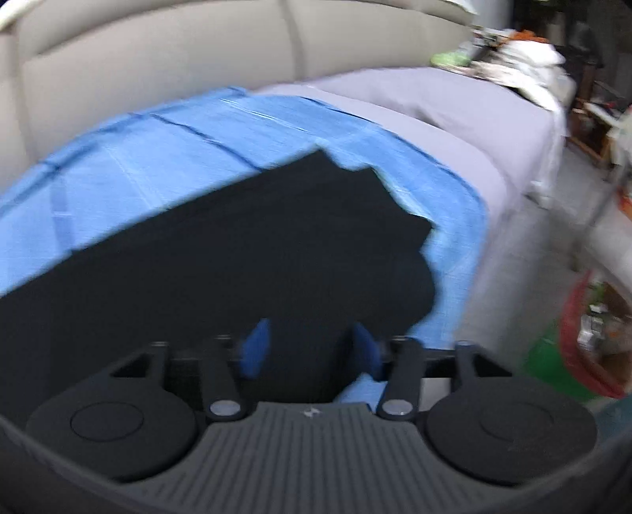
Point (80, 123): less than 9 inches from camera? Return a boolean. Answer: False
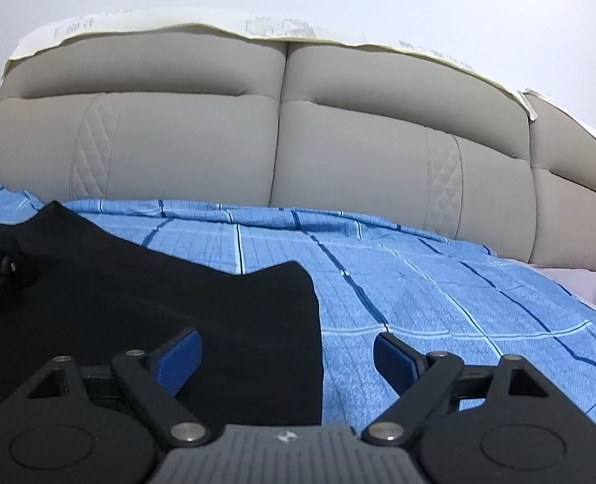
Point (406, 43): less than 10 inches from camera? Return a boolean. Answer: False
